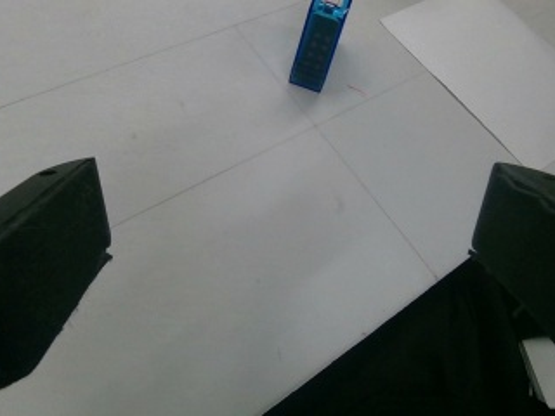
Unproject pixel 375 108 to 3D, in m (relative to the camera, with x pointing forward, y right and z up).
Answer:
(0.233, 0.060, 0.061)

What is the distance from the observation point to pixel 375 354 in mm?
203

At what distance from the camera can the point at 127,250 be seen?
0.171 m

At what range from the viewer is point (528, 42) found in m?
0.282

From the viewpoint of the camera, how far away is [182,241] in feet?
0.581

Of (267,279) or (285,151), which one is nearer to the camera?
(267,279)

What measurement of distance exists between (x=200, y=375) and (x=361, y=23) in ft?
0.804

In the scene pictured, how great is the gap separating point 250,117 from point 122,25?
0.339ft

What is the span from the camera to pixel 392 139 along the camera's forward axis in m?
0.225

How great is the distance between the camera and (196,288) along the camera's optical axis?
16.9cm

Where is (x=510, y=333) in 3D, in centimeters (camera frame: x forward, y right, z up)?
(23.6, 14.4, -7.8)

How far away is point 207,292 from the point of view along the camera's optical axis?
0.169 metres

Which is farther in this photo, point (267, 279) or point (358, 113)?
point (358, 113)

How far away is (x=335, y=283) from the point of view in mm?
181

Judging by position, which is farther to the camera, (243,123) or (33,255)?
(243,123)

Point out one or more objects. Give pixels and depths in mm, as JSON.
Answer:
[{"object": "blue stamp", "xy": [319, 45], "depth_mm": 204}, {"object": "paper sheet", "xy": [498, 71], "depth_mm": 264}]

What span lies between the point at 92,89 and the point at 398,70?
189 mm

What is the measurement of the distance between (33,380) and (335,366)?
0.136m
